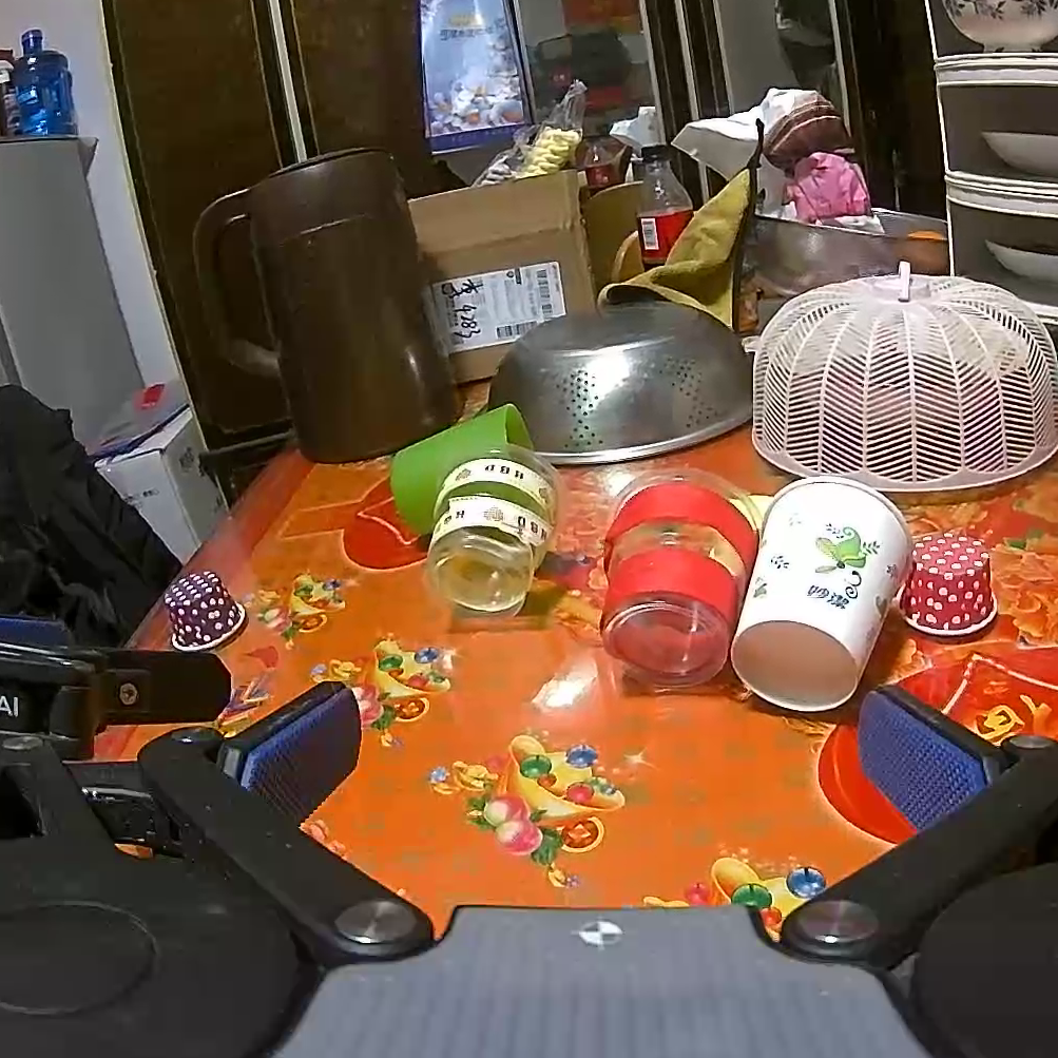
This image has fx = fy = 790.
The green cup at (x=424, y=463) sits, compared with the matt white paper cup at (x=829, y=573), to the left in the photo.
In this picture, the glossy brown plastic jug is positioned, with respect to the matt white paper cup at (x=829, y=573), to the left.
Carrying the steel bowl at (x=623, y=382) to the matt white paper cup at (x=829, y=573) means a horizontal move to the right in the frame.
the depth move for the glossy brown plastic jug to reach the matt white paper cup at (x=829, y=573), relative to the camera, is closer
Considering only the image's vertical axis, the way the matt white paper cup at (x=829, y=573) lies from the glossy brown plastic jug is down.
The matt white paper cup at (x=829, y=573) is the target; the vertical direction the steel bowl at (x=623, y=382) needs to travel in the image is down.
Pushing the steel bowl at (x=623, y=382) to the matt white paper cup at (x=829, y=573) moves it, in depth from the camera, closer
